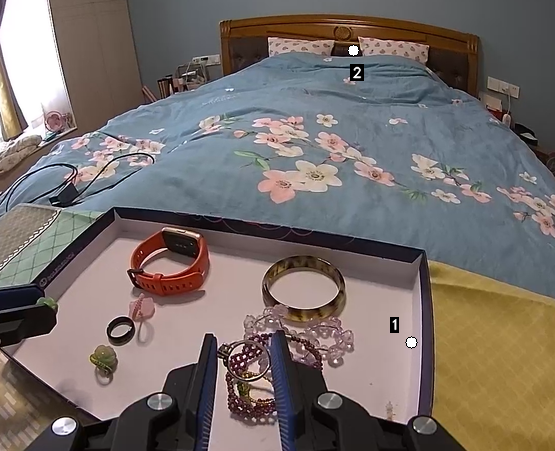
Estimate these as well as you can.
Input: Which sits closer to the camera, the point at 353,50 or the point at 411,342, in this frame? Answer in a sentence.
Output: Depth-wise, of the point at 353,50 and the point at 411,342, the nearer is the point at 411,342.
